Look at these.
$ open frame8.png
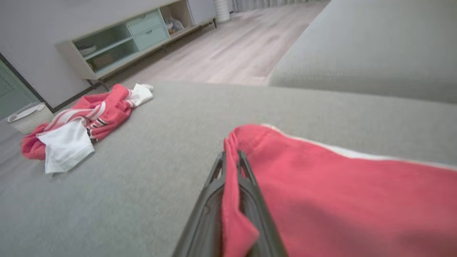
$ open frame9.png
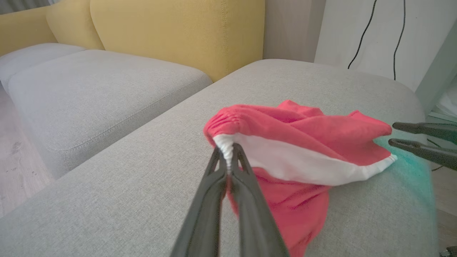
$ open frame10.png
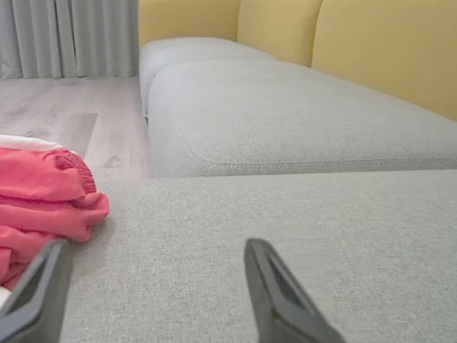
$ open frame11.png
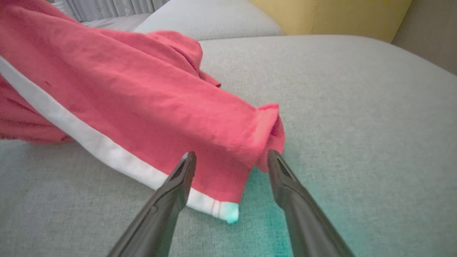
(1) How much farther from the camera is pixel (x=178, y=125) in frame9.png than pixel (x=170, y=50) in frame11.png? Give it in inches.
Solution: 7.5
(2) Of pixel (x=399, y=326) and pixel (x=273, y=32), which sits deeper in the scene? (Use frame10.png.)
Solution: pixel (x=273, y=32)
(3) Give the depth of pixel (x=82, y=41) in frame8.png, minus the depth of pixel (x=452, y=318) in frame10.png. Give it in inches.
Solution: 54.4
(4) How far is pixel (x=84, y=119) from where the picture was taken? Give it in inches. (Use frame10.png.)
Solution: 88.3
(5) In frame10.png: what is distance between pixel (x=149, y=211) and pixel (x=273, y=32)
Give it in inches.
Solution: 76.0
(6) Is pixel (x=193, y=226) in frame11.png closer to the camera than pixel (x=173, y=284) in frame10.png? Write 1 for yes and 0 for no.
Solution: 1
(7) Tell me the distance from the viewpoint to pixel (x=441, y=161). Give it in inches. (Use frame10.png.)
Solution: 28.9
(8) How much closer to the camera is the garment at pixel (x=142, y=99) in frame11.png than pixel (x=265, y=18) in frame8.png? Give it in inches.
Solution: 93.2
